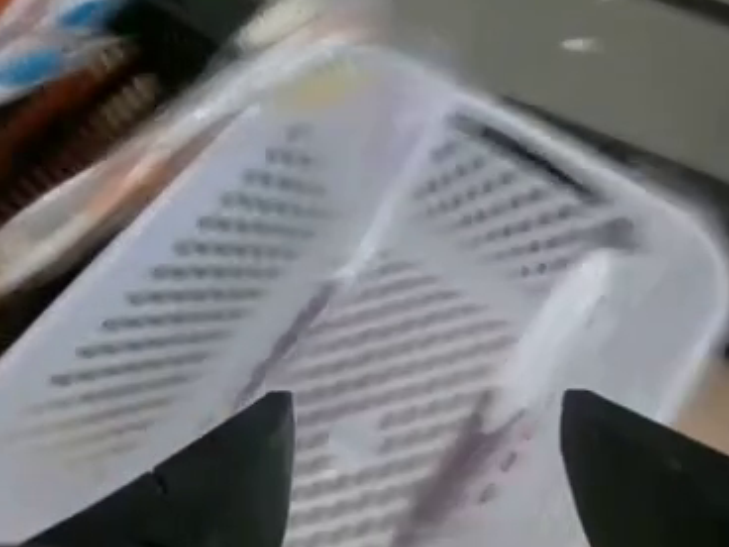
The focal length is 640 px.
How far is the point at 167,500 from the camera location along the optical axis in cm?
6.5

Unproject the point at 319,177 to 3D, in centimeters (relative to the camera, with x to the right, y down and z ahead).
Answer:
(-1.7, -3.6, 24.5)

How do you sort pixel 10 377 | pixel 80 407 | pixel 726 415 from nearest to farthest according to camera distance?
pixel 10 377 → pixel 80 407 → pixel 726 415

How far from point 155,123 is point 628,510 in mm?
201

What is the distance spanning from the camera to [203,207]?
0.203 metres

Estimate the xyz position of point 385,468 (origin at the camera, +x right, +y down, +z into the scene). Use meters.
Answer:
(0.008, 0.071, 0.230)

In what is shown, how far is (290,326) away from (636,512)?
0.616 feet

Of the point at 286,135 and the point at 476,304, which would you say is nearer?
the point at 286,135

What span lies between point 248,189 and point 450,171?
0.068 m

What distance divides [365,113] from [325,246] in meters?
0.081

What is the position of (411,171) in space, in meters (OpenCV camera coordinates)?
(0.014, -0.031, 0.197)

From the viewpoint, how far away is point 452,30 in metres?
1.457

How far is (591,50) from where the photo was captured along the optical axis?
139.2 cm

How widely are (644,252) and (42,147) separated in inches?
9.71

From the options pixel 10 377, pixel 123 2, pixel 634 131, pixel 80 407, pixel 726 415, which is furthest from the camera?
pixel 634 131

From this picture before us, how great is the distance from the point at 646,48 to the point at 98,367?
1.454m

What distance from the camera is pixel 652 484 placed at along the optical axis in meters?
0.077

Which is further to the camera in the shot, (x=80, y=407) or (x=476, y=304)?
(x=476, y=304)

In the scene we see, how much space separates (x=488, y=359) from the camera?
9.66 inches

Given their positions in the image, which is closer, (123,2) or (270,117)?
(270,117)

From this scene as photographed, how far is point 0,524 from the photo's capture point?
0.182m

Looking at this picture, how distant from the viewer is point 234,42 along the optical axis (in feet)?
0.762

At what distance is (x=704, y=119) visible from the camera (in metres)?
1.287
